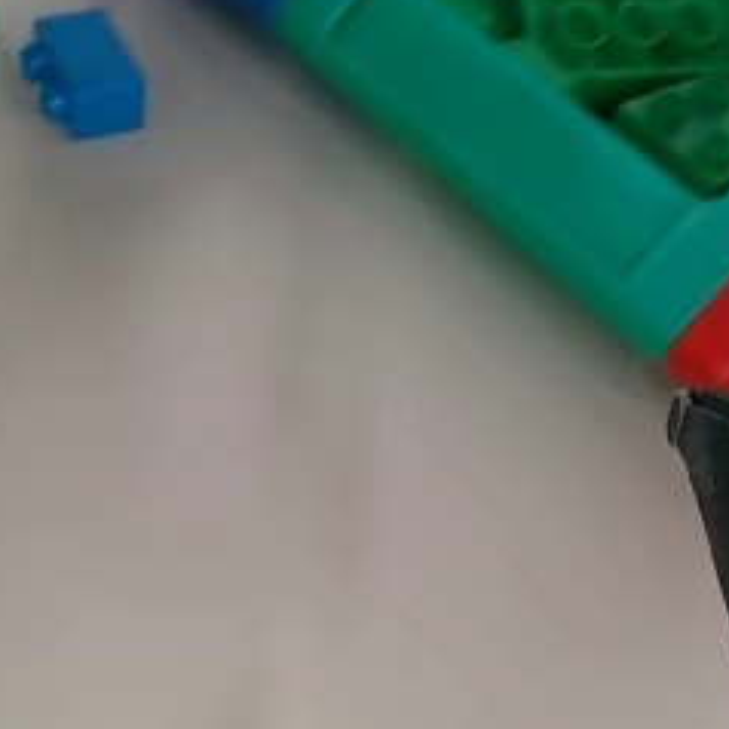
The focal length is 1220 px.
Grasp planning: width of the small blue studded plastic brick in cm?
approximately 2.5 centimeters
